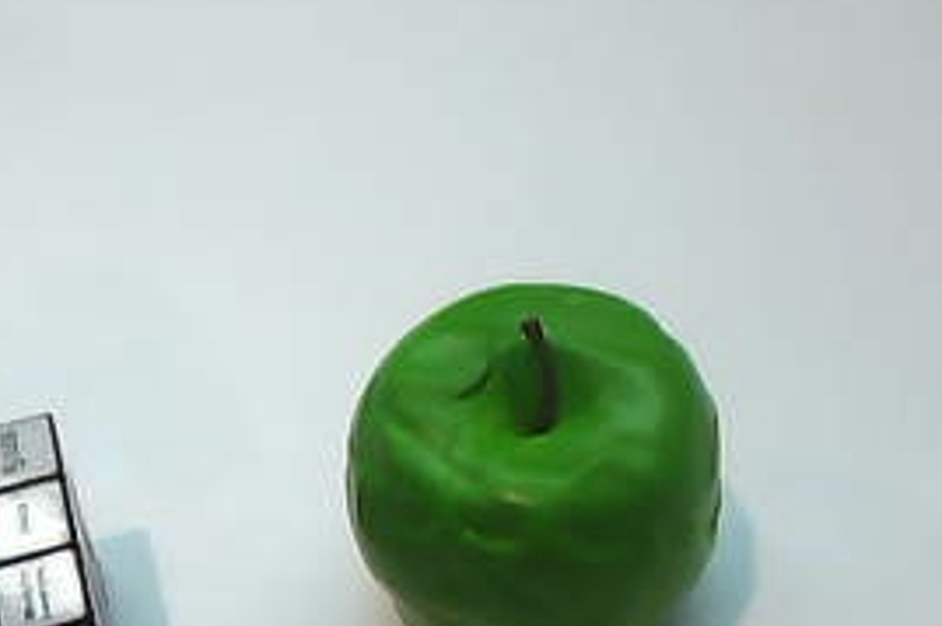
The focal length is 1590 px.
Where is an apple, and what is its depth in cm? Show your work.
Pixel: (534, 498)
Opposite edges: (403, 614), (670, 337)
Size in pixels = √((670 - 403)² + (614 - 337)²) = 385 px
Physical size ≈ 8.0 cm
Depth = focal length · physical size / size in pixels = 1590 · 8.0 / 385 = 33.0 cm
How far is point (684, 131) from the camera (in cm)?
46.6
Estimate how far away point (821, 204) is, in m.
0.440
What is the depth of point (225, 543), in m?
0.389
